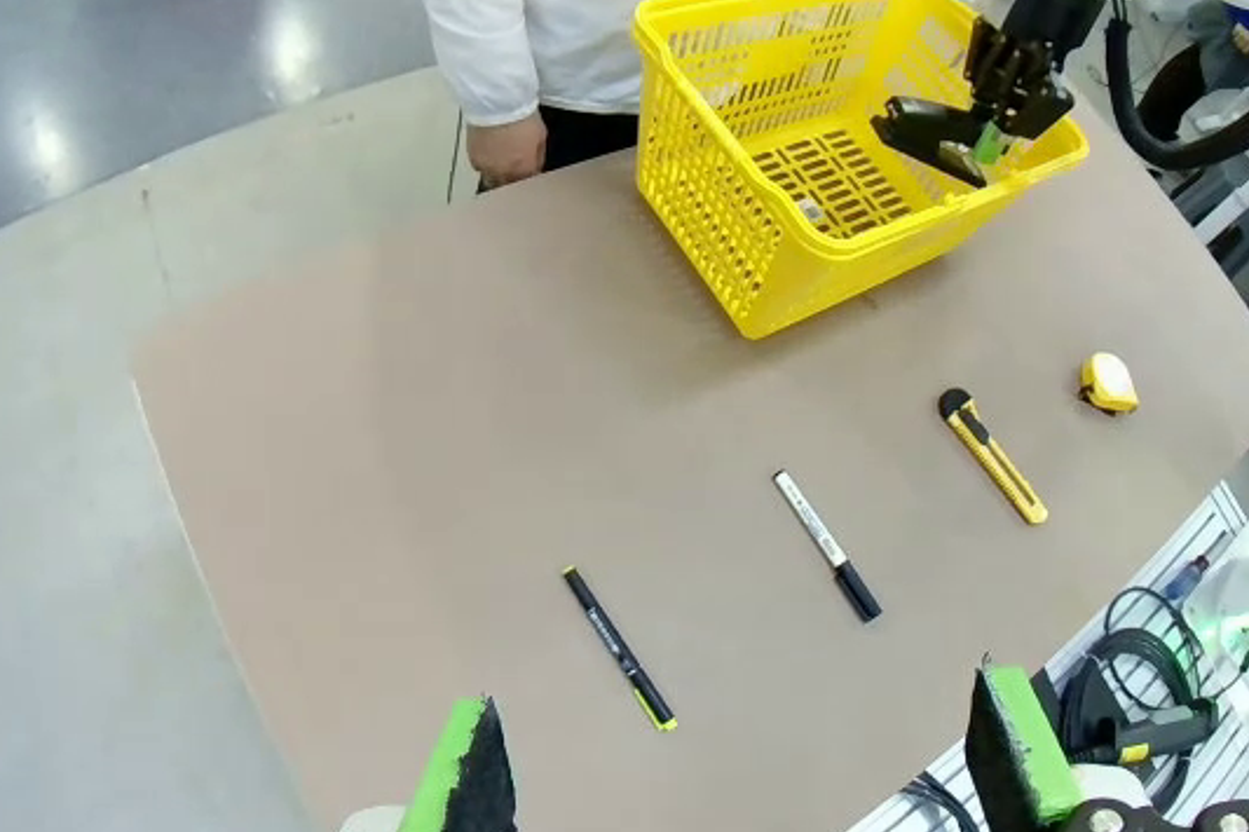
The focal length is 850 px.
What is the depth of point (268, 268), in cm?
161.2
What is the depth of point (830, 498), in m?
0.68
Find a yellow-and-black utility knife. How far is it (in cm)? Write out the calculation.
Position in the image: (994, 455)
Endpoints: (946, 392), (1036, 524)
Span in the image = √((1036 − 946)² + (524 − 392)²) = 160 px
True span ≈ 14.4 cm
Distance from the camera = focal length × true span ÷ span in the image = 850 × 14.4 ÷ 160 = 76.5 cm
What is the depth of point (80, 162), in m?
1.59
